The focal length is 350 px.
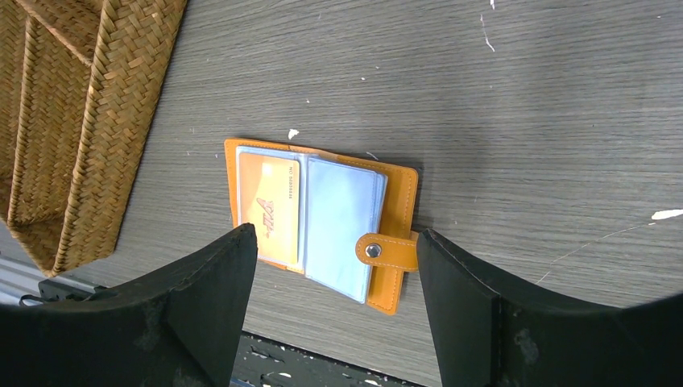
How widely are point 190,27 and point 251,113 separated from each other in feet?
0.291

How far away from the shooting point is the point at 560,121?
18.7cm

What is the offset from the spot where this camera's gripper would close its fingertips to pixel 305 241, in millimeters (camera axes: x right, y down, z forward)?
(-26, 19, 117)

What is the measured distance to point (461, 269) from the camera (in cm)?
9.6

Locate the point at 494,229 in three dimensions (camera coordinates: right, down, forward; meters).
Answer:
(0.094, 0.021, 0.215)

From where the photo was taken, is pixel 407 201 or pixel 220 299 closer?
pixel 220 299

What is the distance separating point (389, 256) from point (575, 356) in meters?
0.162

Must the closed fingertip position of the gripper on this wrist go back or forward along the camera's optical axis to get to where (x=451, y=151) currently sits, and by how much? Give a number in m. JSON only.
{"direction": "forward", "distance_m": 0.066}

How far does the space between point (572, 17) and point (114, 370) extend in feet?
0.743

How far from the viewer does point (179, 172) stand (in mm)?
329

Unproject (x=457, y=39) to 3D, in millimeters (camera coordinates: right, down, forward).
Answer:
(66, -89, 199)

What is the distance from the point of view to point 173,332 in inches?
2.98

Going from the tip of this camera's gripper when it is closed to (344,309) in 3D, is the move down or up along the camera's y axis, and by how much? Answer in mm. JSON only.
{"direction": "down", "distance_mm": 76}

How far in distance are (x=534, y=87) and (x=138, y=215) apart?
0.384 metres

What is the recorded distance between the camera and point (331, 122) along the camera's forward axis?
246 mm

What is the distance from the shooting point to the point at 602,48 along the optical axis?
0.563ft

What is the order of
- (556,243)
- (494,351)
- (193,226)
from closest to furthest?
(494,351)
(556,243)
(193,226)

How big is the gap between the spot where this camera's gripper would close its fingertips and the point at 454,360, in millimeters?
68

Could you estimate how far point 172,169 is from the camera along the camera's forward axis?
332mm

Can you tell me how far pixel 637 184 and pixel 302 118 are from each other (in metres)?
0.204

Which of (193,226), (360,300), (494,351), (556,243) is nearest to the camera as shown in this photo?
(494,351)

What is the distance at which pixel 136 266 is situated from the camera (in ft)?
1.308

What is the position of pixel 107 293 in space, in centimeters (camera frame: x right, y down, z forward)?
(-5.3, 2.2, 7.8)

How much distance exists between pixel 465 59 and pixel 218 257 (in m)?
0.173

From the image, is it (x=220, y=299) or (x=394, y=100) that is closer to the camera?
(x=220, y=299)

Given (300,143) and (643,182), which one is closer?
(643,182)

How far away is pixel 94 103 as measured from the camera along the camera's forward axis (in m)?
0.267
